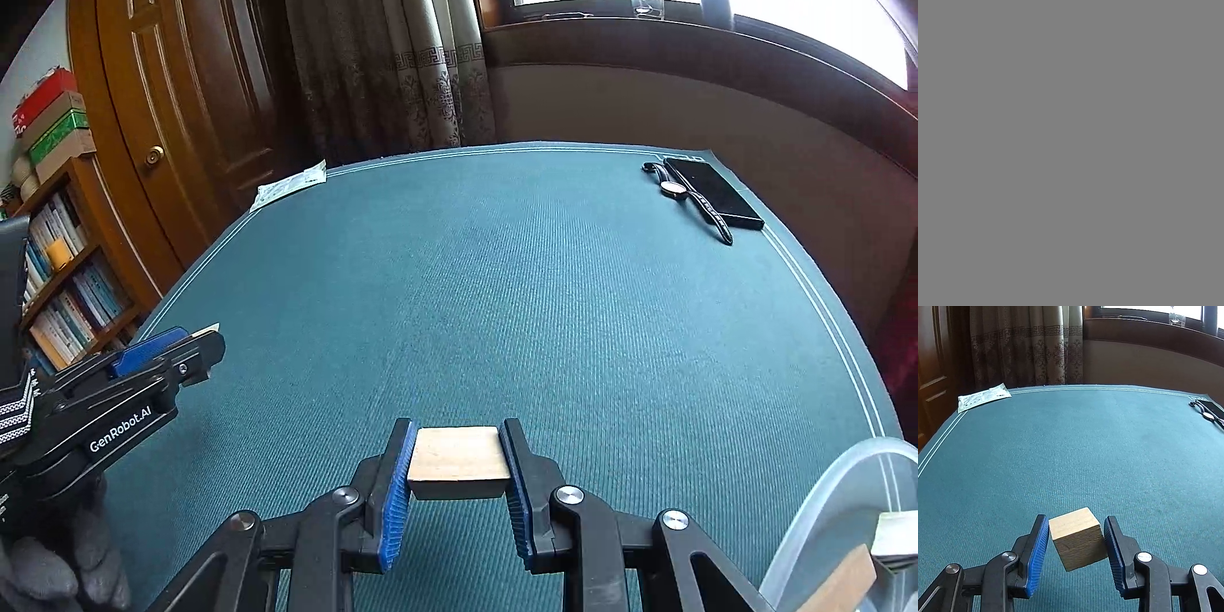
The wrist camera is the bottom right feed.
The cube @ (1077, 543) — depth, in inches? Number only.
4.0
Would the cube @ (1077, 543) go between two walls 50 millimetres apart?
Yes
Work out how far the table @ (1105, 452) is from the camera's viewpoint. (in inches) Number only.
10.8
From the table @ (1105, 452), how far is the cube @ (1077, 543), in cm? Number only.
18.9
